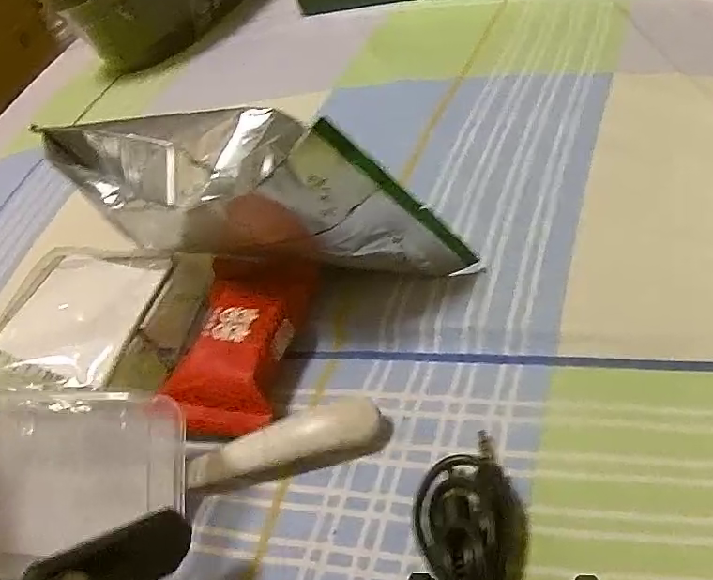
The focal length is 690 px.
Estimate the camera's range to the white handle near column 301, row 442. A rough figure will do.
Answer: around 21 centimetres
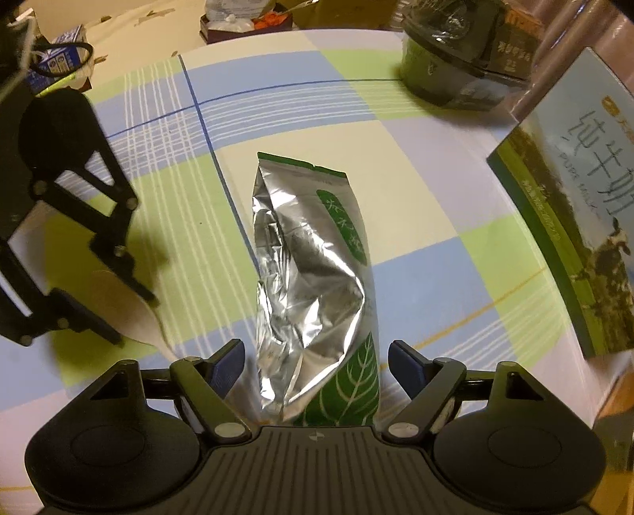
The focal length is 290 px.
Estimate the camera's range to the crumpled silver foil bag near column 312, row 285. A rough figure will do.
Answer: around 13 centimetres
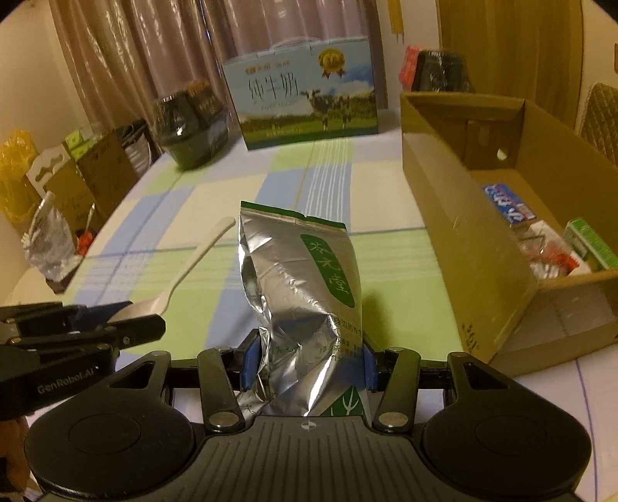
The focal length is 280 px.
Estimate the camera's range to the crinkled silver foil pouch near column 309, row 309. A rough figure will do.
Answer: around 12 centimetres
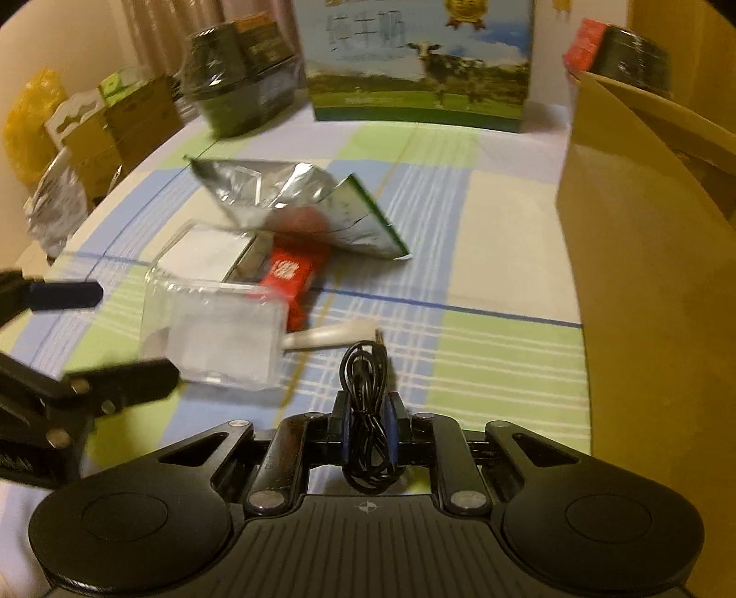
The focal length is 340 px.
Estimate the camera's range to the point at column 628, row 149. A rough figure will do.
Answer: around 12 centimetres
